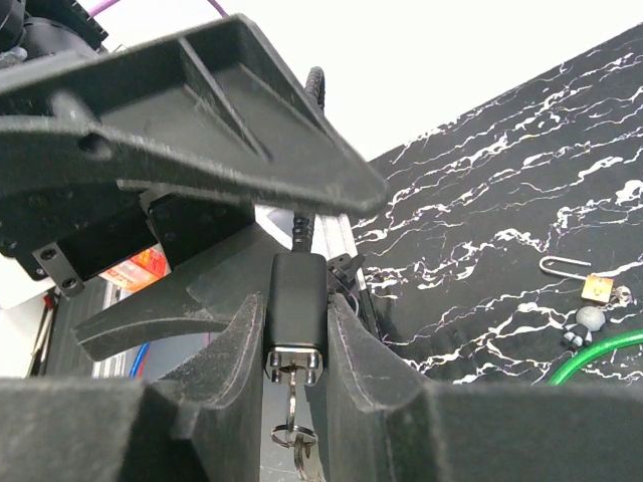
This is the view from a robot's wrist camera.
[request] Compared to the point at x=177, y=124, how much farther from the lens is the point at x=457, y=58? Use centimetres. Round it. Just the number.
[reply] 58
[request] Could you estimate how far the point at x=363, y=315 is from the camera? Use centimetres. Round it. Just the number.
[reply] 63
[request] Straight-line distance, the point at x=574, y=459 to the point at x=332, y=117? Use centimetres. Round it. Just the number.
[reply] 76
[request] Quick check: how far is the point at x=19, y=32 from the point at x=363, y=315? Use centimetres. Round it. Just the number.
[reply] 53
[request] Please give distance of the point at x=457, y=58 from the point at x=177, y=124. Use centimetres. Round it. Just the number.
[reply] 68
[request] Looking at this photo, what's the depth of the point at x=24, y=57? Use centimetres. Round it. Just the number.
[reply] 18
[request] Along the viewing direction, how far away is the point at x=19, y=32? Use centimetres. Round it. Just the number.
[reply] 17
